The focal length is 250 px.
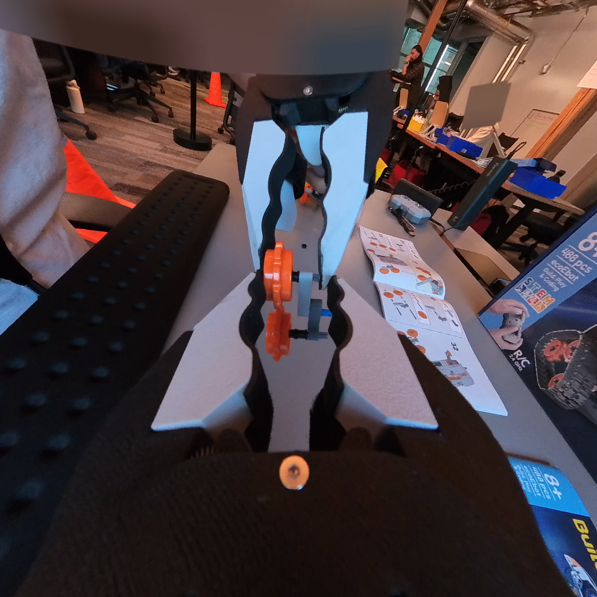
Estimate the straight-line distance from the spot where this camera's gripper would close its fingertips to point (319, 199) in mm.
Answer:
433

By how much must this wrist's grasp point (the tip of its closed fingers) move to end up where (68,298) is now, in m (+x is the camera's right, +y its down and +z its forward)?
(-0.184, 0.013, 0.049)

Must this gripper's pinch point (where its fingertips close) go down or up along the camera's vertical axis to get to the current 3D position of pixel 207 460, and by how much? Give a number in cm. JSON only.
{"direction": "down", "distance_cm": 4.7}

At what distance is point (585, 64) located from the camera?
409.4 cm

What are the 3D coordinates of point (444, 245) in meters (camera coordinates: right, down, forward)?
(0.339, -0.123, 0.581)

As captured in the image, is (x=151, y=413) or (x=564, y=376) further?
(x=564, y=376)

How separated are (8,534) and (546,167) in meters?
2.78

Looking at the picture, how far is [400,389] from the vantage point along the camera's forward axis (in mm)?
71

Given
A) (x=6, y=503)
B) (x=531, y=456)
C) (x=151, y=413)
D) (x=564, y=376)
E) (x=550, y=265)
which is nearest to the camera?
(x=151, y=413)

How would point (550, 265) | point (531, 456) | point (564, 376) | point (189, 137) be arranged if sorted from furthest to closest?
point (189, 137)
point (550, 265)
point (564, 376)
point (531, 456)

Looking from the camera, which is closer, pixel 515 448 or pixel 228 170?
pixel 515 448

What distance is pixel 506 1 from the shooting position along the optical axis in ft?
14.81

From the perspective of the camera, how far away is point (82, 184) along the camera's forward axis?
1018 millimetres

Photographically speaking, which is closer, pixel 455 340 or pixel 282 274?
pixel 282 274

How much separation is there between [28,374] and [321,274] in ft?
0.63

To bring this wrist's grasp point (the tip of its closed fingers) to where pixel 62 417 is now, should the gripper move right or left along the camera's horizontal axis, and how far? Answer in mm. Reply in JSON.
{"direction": "left", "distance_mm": 137}

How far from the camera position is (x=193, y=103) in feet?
7.64

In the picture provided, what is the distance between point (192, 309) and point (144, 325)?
5.3 cm

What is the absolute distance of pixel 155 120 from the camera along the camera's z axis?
273.2 centimetres

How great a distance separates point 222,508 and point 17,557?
0.15m

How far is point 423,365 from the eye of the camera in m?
0.08

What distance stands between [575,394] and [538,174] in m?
2.27

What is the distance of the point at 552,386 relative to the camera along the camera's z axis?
0.29 m

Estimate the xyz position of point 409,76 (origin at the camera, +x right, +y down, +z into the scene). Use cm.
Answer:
(196.4, -391.4, 442.5)

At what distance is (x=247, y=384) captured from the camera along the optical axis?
0.07 metres

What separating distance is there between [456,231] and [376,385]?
0.76 meters

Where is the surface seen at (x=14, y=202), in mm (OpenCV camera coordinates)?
(-236, -79, 208)
